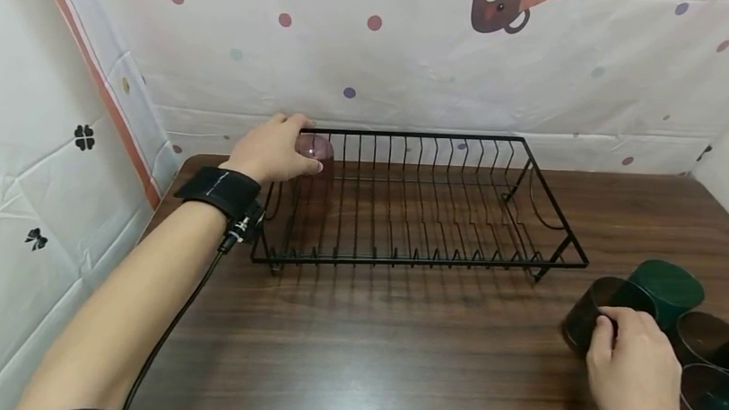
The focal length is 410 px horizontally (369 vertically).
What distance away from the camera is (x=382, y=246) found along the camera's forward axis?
23.66 inches

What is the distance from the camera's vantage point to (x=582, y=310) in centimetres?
52.5

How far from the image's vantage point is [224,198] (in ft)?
1.348

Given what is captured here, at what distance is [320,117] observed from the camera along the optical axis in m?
0.696

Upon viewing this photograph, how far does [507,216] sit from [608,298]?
183 mm

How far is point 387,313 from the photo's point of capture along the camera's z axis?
1.883 ft

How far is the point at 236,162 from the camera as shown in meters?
0.477

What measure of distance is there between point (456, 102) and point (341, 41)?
21.4 cm

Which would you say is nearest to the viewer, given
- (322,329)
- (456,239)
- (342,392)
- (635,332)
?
(635,332)

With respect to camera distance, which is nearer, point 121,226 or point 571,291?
point 571,291

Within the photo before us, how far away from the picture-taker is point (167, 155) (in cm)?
77.5

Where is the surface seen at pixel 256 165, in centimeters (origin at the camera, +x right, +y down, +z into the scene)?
(-12.3, -5.0, 47.2)

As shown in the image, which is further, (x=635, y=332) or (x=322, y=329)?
(x=322, y=329)

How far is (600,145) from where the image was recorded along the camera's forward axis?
2.449 feet

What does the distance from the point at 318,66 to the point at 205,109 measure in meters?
0.222

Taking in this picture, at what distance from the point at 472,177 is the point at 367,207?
0.191 metres

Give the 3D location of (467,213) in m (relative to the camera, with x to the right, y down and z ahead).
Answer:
(0.163, 0.015, 0.655)

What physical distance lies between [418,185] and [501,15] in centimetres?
30.3

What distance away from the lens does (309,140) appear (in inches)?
25.53

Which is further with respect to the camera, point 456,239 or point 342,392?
point 456,239

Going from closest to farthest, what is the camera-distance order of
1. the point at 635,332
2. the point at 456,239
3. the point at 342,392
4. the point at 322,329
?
1. the point at 635,332
2. the point at 342,392
3. the point at 322,329
4. the point at 456,239

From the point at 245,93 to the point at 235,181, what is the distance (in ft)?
0.957

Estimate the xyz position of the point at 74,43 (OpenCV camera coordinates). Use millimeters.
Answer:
(-334, -206, 472)
